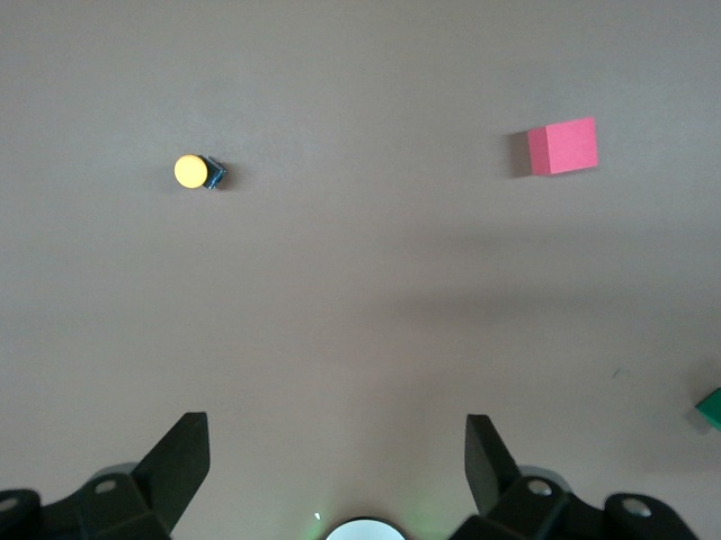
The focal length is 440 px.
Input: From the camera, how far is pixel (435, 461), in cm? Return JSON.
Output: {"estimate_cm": 68.9}
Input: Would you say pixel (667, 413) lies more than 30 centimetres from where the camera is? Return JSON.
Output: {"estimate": true}
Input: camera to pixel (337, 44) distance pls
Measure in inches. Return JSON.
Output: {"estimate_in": 21.9}
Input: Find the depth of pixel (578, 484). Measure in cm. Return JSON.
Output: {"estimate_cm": 69.9}
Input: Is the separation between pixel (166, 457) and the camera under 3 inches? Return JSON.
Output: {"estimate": false}
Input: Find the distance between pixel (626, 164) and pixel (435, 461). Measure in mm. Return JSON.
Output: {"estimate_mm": 520}
